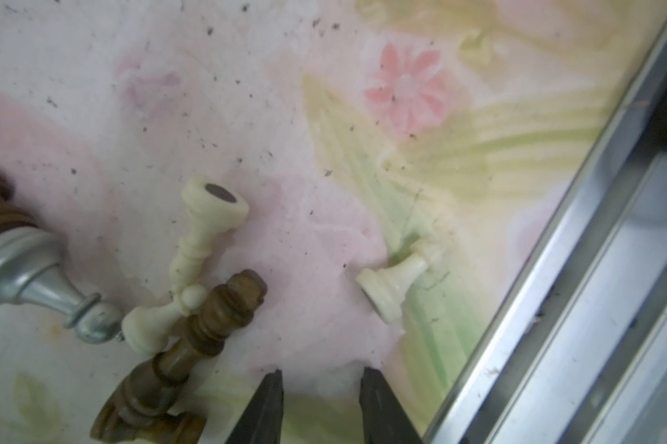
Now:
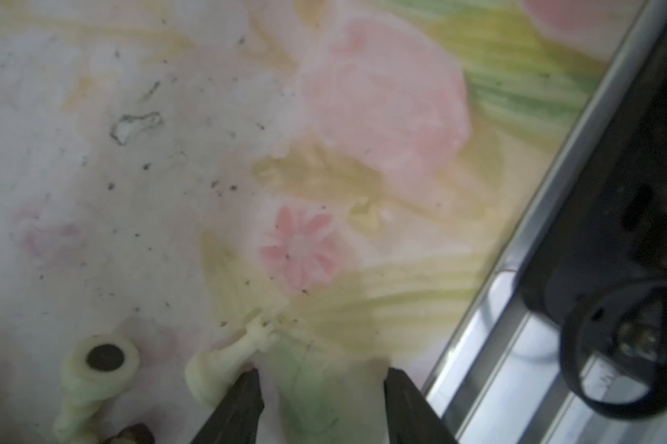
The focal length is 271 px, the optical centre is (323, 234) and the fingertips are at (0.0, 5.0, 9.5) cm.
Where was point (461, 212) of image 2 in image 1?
[584, 42]
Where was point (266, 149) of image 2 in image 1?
out of view
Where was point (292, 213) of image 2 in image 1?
[398, 51]
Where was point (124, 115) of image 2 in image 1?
out of view
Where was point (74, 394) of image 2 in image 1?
[199, 217]
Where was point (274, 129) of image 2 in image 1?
out of view
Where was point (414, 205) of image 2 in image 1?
[530, 36]
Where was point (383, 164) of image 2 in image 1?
out of view
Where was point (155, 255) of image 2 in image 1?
[256, 103]
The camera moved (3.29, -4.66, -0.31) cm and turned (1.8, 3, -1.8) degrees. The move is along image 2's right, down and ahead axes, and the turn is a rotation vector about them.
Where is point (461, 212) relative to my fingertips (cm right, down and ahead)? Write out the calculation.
Match in image 1: (584, 42)
Lens distortion: small
Without the rotation = (584, 42) rotated by (-1.8, -3, 1.8) degrees = (558, 70)
Parallax in y = 70 − 212 = -142 px
Pixels from centre = 70 − 234 = -164 px
Depth = (focal length × move down − pixels from centre × move ahead) ÷ parallax = (271 × (-4.66) − (-164) × (-0.31)) ÷ (-142) = (-1262.86 − 50.84) ÷ (-142) = -1313.7 ÷ (-142) = 9.3 cm
Right of the camera = (x − centre x) × depth ÷ focal length = (461 − 323) × 9.3 ÷ 271 = 4.7 cm
Down from the camera = (y − centre y) × depth ÷ focal length = (212 − 234) × 9.3 ÷ 271 = -0.8 cm
Offset = (right, down, depth) − fingertips = (4.7, -0.8, 9.3) − (0.0, 5.0, 9.5) = (4.7, -5.8, -0.2) cm
Between the fingers? no
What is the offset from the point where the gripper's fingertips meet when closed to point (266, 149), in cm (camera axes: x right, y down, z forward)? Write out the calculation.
Match in image 1: out of view, so can't triangulate
Depth ≈ 9.5 cm
Right of the camera ≈ -2.0 cm
Down from the camera ≈ -2.8 cm
Offset = (right, down, depth) − fingertips = (-2.0, -2.8, 9.5) − (0.0, 5.0, 9.5) = (-2.0, -7.8, 0.0) cm
Between the fingers? no
